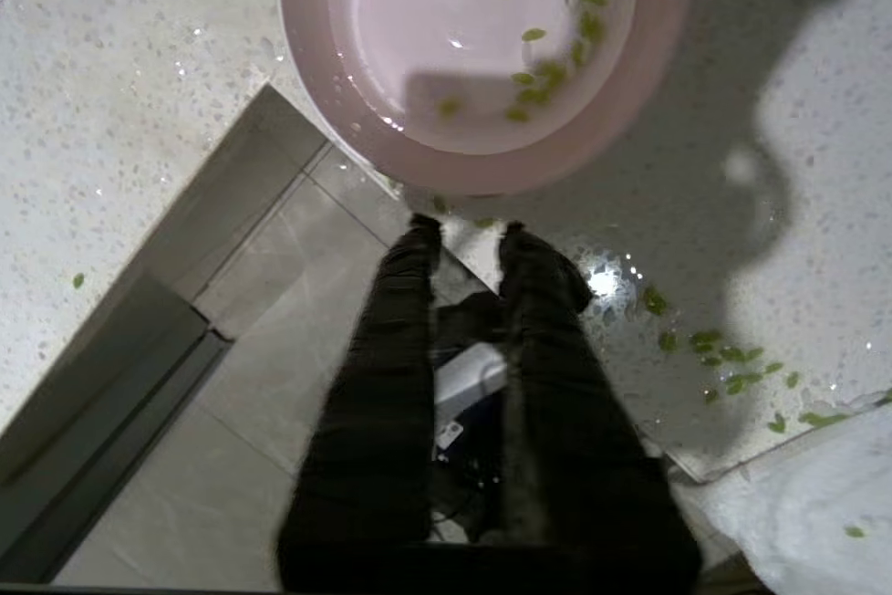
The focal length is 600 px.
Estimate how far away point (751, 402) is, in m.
0.271
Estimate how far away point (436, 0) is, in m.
0.215
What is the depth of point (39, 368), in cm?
31.1
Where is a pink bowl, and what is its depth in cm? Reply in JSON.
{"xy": [482, 58], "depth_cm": 22.1}
